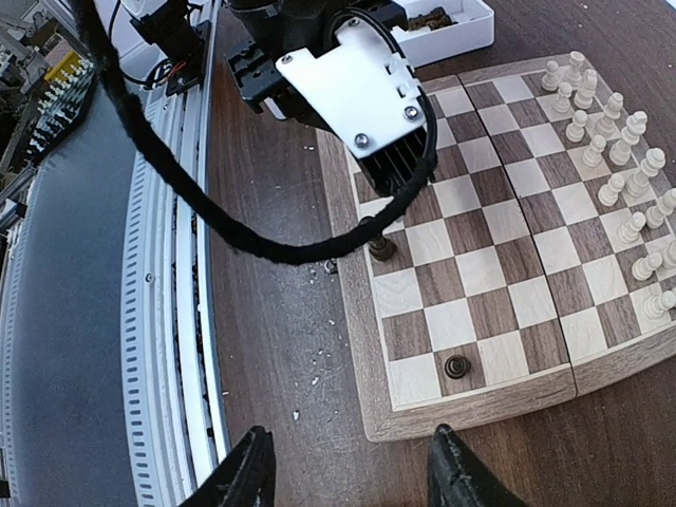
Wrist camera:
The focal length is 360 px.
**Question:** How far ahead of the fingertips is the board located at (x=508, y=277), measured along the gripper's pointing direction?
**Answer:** 0.137 m.

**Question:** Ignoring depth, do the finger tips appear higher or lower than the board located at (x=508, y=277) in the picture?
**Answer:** Lower.

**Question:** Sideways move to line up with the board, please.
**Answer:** Right: 0.110 m.

